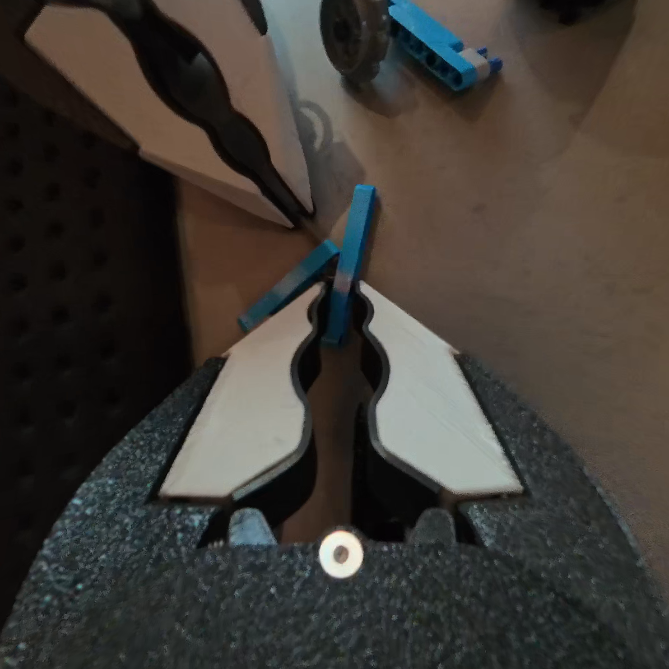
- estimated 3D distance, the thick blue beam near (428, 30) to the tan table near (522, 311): 124 mm.
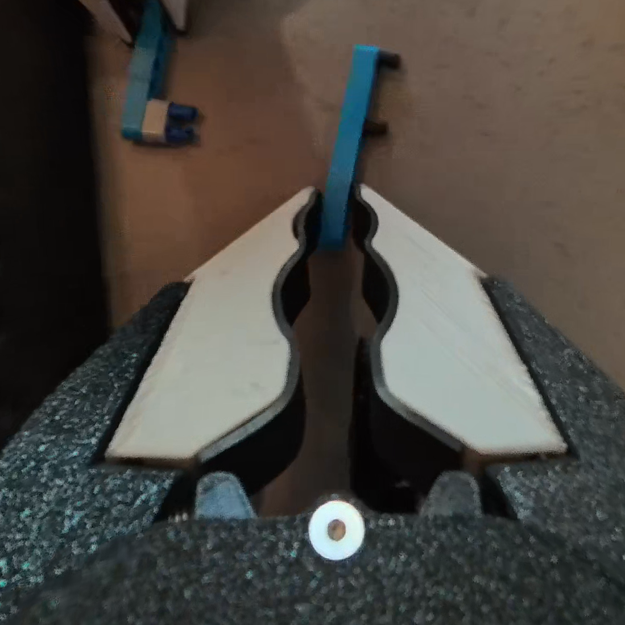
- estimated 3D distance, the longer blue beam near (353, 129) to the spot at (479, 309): 85 mm.
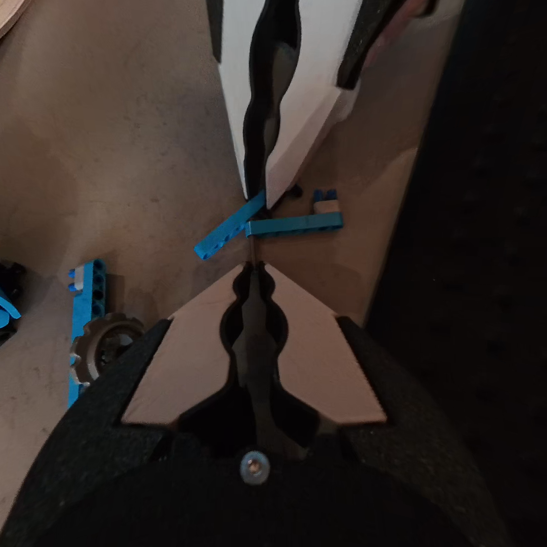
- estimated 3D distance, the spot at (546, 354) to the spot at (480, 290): 37 mm.
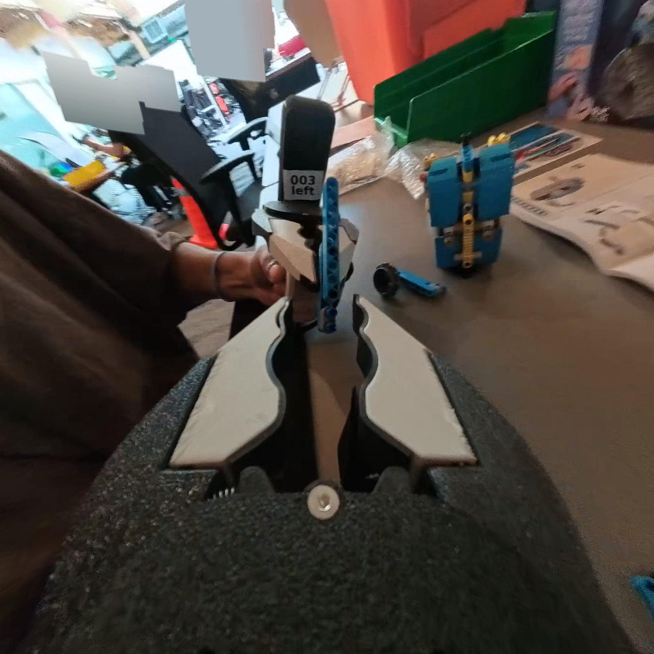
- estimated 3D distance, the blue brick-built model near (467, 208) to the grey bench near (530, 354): 137 mm.
